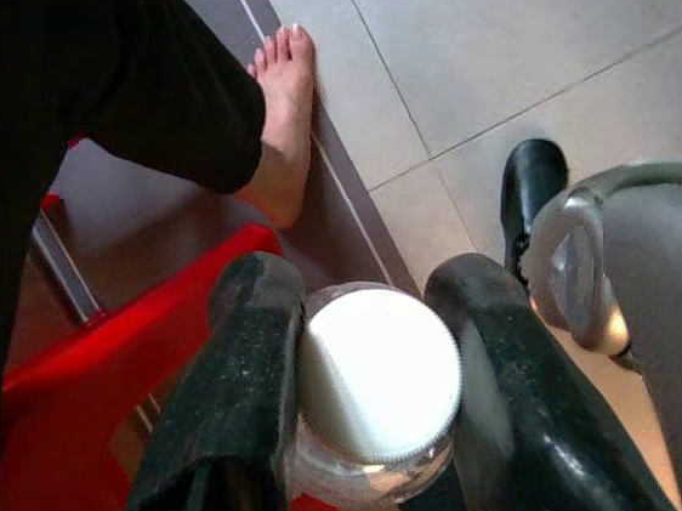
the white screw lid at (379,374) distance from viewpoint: 0.07 m
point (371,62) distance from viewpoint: 0.60 m
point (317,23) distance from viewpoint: 0.61 m
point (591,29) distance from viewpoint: 0.55 m
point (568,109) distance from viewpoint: 0.58 m
